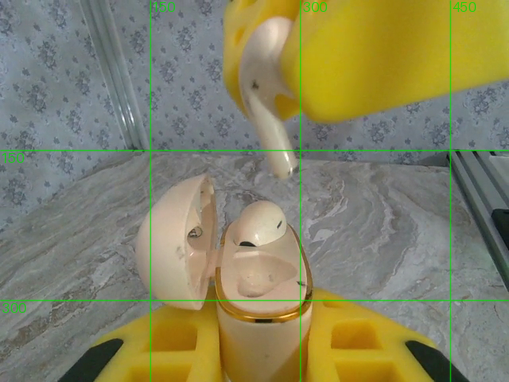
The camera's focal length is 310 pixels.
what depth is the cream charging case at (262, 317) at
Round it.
about 6 cm
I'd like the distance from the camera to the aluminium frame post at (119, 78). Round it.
about 73 cm
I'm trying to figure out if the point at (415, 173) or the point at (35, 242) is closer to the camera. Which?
the point at (35, 242)
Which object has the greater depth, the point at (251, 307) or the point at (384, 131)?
the point at (384, 131)
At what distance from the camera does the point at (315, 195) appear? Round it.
about 52 cm
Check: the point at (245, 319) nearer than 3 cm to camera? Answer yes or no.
no
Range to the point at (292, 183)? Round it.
about 56 cm
